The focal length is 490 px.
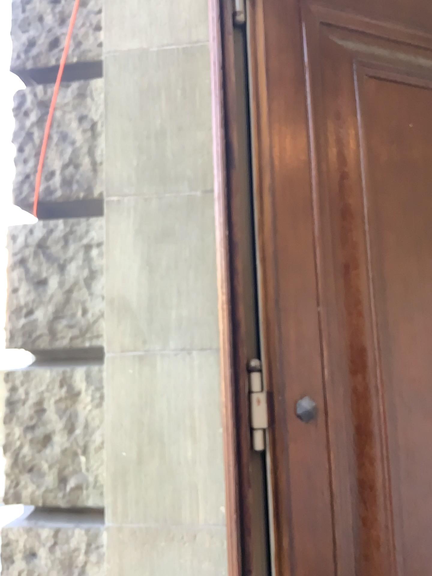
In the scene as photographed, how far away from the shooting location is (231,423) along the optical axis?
1.35m

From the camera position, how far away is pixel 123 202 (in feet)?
5.20

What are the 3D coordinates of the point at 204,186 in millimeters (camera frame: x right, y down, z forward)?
(-33, -304, 1564)

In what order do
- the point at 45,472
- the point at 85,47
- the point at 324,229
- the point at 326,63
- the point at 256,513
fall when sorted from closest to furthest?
the point at 256,513 → the point at 324,229 → the point at 326,63 → the point at 45,472 → the point at 85,47

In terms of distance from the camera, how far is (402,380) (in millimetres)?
1410

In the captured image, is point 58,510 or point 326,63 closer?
point 326,63

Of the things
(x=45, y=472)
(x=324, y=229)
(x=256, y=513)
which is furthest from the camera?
(x=45, y=472)

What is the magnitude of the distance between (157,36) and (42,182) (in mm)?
637

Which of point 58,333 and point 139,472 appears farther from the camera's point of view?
point 58,333

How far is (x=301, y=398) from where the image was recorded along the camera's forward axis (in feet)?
4.24

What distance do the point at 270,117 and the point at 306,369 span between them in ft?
2.34

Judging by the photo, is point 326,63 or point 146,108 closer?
point 326,63

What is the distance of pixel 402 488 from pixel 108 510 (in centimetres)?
87

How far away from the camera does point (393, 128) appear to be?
1.55 metres

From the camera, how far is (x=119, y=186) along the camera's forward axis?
160 cm

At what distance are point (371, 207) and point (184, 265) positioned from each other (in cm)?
60

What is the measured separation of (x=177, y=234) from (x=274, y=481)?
2.56 feet

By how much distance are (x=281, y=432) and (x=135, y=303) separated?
0.60 meters

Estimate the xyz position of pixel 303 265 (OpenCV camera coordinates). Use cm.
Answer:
(25, -4, 135)

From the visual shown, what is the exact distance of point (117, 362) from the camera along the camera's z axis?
153cm

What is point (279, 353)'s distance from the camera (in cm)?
130

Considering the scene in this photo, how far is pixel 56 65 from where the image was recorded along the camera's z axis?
1.77 meters

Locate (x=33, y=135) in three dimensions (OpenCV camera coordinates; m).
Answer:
(-0.65, -0.53, 1.76)
